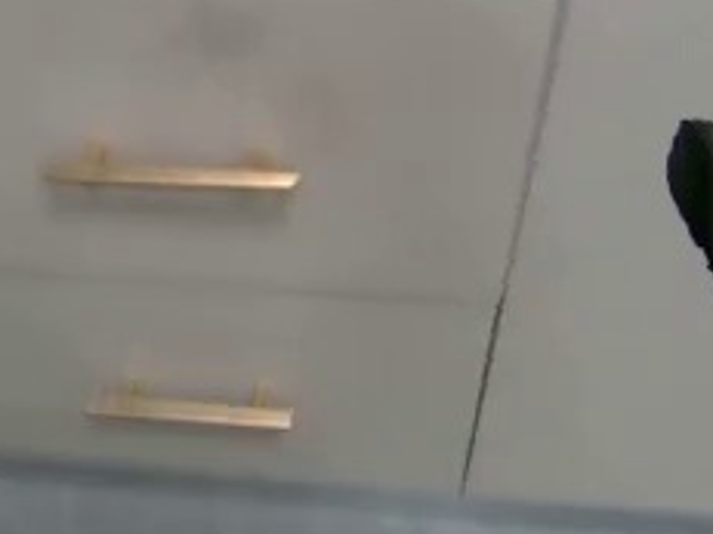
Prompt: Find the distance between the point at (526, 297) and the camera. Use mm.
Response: 630 millimeters

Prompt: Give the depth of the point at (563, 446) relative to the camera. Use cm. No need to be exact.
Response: 73 centimeters

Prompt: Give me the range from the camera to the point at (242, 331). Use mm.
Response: 664 millimeters

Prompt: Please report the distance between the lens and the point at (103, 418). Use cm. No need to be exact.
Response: 74 centimeters

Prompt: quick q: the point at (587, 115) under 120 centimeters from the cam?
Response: yes

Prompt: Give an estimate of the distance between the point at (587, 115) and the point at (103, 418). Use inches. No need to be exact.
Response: 16 inches

